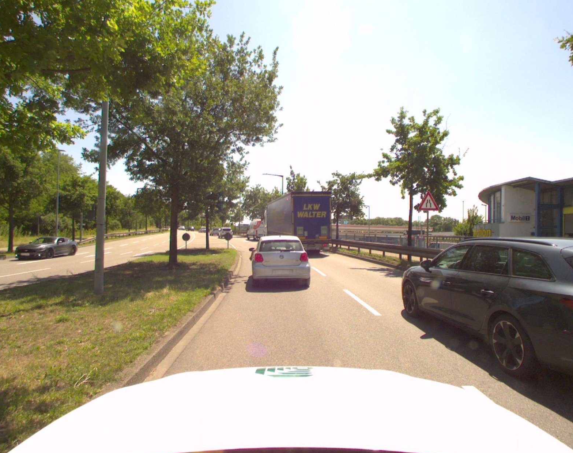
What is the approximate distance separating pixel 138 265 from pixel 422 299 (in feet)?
41.4

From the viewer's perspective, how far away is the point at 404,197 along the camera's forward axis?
17.9 m

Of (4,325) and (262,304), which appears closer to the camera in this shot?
(4,325)

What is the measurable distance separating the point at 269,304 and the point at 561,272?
17.1 feet

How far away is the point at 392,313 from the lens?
21.5ft

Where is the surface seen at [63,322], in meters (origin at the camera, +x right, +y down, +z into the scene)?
(-3.73, 1.58, 5.83)

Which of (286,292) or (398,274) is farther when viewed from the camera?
(398,274)

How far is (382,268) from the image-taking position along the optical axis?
14.6 meters

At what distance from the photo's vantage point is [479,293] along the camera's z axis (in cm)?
437

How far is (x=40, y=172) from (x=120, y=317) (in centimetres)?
2428

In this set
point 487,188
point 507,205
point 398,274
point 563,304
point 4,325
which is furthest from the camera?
point 487,188

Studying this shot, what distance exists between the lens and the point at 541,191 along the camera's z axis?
81.8 feet

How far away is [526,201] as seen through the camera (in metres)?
27.3

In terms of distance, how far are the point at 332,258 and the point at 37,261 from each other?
17.0 meters

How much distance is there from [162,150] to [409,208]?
35.5 feet

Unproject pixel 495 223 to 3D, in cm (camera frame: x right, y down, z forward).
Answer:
(1602, -24, 2756)

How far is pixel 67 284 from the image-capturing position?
919 centimetres

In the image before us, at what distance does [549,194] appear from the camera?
89.1ft

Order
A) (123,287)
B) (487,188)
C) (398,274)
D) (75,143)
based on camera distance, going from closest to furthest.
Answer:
(75,143)
(123,287)
(398,274)
(487,188)

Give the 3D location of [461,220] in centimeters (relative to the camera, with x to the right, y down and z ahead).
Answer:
(2249, -80, 4603)

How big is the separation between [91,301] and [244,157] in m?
11.9

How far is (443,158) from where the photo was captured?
15.5 metres

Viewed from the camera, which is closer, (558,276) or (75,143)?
(558,276)
